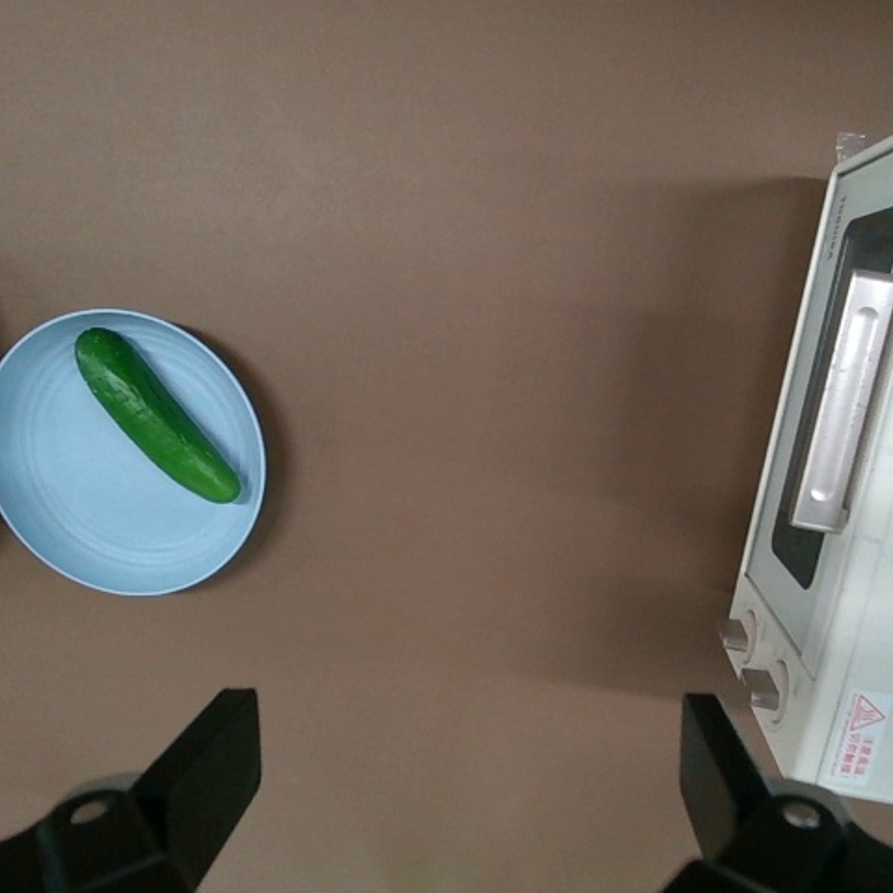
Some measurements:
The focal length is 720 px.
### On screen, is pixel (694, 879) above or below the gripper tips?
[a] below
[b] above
[a]

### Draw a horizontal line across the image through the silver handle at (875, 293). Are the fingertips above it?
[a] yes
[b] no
[b]

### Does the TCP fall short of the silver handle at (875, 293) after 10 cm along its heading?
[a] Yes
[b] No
[a]

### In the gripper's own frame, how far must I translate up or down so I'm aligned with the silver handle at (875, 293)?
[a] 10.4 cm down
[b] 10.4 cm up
[b]

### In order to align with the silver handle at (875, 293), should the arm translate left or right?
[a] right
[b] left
[a]

